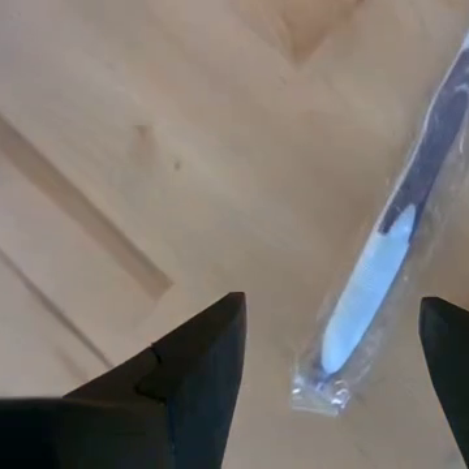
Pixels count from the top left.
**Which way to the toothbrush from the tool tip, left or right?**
For the toothbrush, it's right.

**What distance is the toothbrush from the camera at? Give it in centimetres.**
13.5 centimeters.

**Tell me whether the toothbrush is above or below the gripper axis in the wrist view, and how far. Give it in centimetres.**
Nudge it 0.4 centimeters up.

